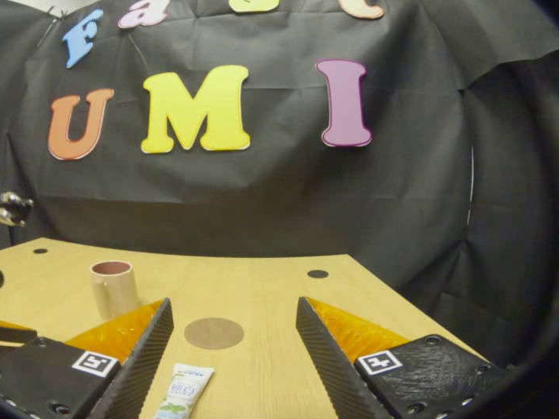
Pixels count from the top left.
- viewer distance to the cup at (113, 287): 0.324 m.
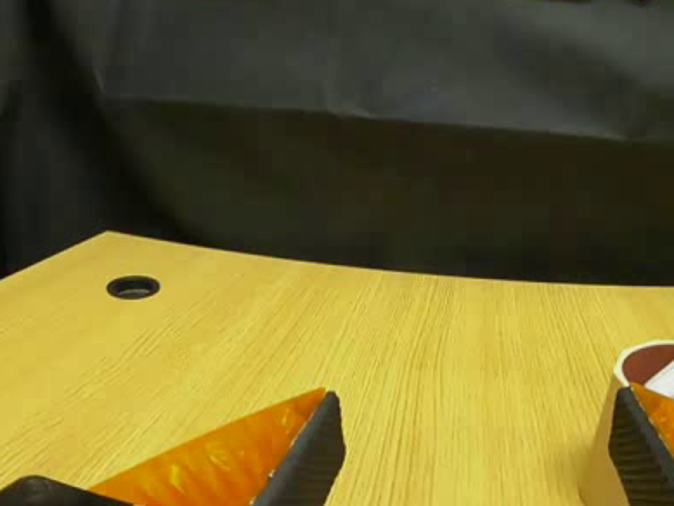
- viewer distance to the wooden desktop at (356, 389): 0.365 m.
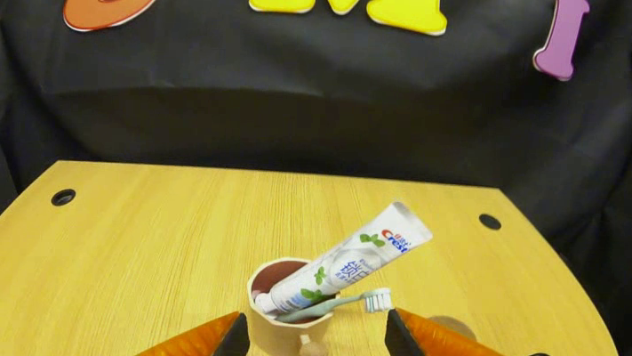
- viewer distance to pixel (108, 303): 0.229 m.
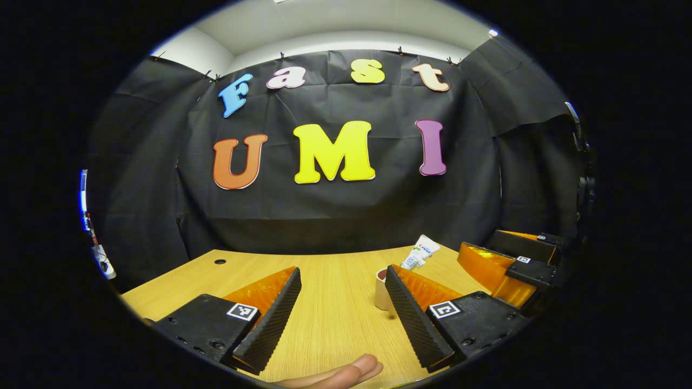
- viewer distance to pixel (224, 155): 0.500 m.
